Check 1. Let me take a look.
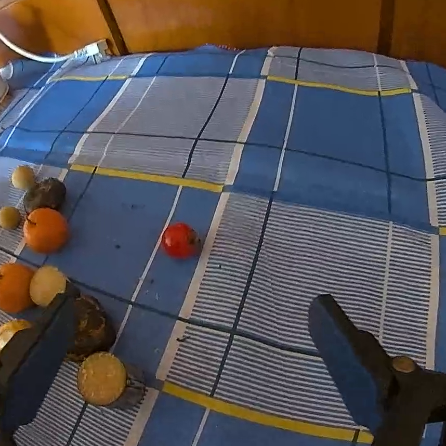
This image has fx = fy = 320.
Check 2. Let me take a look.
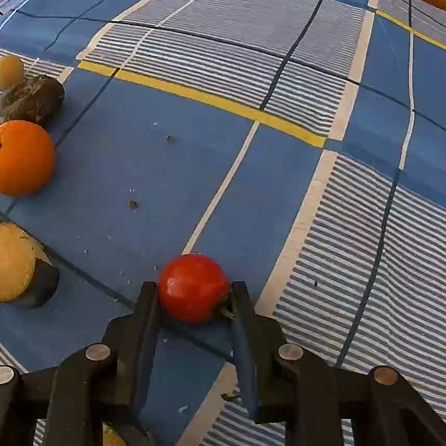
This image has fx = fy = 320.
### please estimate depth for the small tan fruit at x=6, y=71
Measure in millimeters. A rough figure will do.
181 mm

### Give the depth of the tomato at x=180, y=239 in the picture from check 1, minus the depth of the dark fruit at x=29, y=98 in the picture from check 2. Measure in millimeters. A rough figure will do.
66 mm

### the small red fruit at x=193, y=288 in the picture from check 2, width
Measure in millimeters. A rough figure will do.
24 mm

